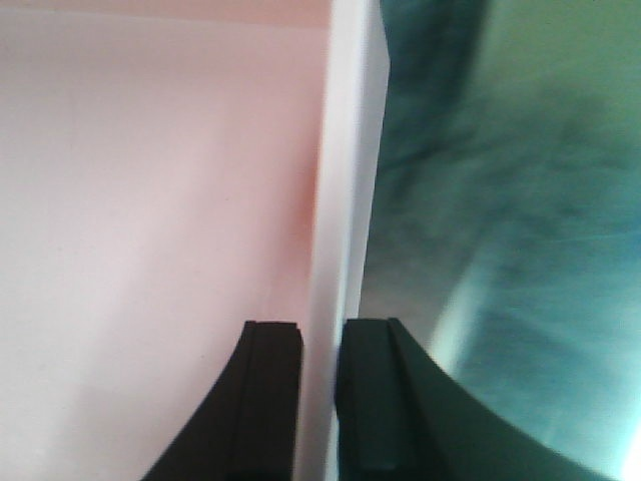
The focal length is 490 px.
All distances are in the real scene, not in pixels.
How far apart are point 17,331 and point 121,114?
0.097m

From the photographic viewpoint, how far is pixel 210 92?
0.674 feet

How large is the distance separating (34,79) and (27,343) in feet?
0.364

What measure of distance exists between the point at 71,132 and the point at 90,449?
5.01 inches

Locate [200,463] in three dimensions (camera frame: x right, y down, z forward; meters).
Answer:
(-0.017, 0.033, 0.068)

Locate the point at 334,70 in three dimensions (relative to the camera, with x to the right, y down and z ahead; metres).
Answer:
(0.002, -0.032, 0.104)

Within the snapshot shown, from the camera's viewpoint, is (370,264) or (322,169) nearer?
(322,169)

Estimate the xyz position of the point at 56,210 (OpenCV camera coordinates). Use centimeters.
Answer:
(-10.9, -0.5, 20.5)

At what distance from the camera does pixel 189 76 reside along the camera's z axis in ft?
0.682

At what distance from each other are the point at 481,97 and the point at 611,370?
13.5 centimetres

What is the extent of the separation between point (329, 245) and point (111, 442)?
0.489ft

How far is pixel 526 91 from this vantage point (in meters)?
0.229

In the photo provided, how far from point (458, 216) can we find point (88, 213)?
6.32 inches

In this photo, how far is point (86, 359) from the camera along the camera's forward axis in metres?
0.198

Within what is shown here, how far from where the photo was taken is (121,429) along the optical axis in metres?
0.197

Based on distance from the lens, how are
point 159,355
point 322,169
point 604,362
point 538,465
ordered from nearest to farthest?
point 538,465
point 322,169
point 159,355
point 604,362

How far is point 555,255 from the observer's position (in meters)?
0.226

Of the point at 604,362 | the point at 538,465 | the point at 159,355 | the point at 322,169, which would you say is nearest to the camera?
the point at 538,465

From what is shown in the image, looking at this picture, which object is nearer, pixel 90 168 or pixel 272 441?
pixel 272 441

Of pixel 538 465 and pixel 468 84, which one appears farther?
pixel 468 84

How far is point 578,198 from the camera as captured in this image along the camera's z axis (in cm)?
22.4

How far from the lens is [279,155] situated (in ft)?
0.656

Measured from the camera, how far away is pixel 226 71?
0.207 m
